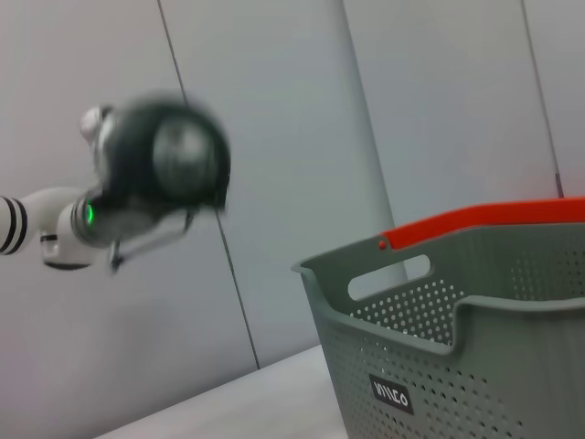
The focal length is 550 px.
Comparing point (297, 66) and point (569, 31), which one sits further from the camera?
point (297, 66)

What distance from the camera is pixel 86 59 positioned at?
80.2cm

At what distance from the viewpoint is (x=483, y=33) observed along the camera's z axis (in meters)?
0.630

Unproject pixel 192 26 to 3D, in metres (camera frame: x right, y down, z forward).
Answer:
(-0.162, -0.297, 0.855)

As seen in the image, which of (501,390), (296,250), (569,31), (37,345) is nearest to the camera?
(501,390)

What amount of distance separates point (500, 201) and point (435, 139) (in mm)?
141

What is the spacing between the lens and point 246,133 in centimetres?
88.9

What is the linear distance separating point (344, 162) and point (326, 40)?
204mm

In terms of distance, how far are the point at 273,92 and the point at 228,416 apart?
1.635ft

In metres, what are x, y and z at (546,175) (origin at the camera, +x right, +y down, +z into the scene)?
(0.264, -0.049, 0.595)

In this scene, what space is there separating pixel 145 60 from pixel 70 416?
531 millimetres

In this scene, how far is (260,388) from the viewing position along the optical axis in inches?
31.72

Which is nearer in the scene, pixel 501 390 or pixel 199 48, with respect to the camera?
pixel 501 390

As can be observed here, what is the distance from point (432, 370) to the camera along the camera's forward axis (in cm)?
36.6

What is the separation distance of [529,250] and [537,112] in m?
0.146

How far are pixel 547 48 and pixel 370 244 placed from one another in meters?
0.266

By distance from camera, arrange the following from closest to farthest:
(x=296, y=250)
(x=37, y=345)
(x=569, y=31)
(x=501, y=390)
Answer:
1. (x=501, y=390)
2. (x=569, y=31)
3. (x=37, y=345)
4. (x=296, y=250)

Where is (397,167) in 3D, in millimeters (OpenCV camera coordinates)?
(159, -86, 892)

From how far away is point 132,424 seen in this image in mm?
798

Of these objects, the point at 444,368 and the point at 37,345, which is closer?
the point at 444,368

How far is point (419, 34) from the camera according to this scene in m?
0.744

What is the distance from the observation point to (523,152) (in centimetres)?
61.8

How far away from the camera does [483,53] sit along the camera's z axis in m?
0.638
